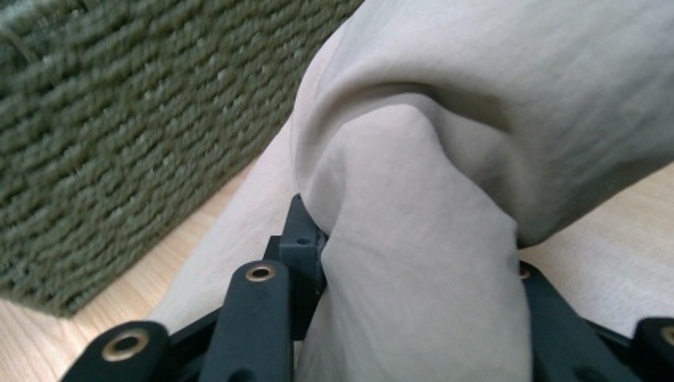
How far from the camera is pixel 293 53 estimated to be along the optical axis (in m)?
0.211

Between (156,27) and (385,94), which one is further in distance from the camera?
(156,27)

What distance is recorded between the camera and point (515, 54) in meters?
0.060

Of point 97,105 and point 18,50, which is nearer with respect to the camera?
point 18,50

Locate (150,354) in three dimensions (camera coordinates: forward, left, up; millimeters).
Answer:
(58, 31, -28)

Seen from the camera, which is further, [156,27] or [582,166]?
[156,27]

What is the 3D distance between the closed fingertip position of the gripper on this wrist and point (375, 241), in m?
0.046

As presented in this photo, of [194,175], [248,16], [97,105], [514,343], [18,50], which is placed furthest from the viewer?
[194,175]

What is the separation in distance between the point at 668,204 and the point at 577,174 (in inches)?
5.43

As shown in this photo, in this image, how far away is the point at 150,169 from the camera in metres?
0.177

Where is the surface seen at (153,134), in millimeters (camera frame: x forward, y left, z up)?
(169, 90, 28)

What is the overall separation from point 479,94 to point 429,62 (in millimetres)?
11

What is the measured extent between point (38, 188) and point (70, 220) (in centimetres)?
2.1

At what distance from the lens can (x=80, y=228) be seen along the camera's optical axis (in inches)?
6.45

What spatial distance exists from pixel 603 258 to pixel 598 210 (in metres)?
0.025

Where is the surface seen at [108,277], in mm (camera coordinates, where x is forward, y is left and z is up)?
(188, 125, -48)

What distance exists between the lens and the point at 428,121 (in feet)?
0.228

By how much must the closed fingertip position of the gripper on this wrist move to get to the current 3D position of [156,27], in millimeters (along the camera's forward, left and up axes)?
(36, 87, 77)

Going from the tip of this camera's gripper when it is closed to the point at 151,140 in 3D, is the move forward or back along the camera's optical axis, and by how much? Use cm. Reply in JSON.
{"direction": "forward", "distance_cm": 5.8}

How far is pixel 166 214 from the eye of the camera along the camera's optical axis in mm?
196

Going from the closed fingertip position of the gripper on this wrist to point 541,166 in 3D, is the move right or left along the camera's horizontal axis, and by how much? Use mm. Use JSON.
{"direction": "right", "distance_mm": 31}

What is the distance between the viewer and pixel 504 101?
0.205ft

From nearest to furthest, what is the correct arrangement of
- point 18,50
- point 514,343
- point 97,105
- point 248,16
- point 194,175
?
1. point 514,343
2. point 18,50
3. point 97,105
4. point 248,16
5. point 194,175

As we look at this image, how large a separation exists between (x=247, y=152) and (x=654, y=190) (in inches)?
8.50

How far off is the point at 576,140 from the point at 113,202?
18.9cm

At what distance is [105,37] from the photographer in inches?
5.38

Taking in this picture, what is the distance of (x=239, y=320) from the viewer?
63 mm
